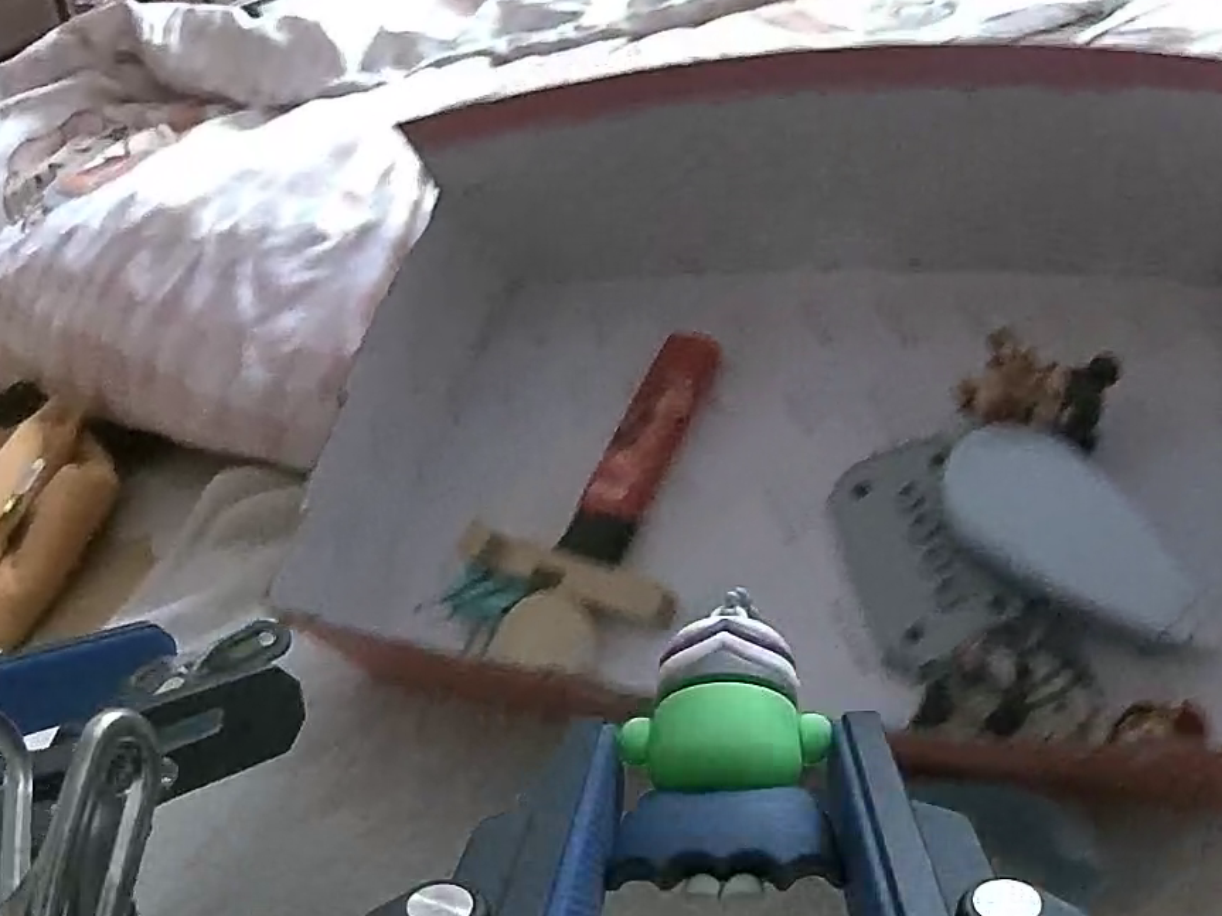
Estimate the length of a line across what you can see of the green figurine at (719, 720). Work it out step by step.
True size ≈ 2.6 cm
Opposite edges: (649, 777), (793, 662)
Apparent size = √((793 - 649)² + (777 - 662)²) = 184 px
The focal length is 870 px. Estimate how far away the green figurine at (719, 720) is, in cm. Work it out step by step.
Distance = focal length × true size / apparent size = 870 × 2.6 / 184 = 12.3 cm
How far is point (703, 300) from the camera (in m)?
0.30
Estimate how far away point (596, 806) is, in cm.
9.8
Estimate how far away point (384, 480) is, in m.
0.28
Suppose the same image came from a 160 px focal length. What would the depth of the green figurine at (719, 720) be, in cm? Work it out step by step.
Distance = focal length × true size / apparent size = 160 × 2.6 / 184 = 2.3 cm
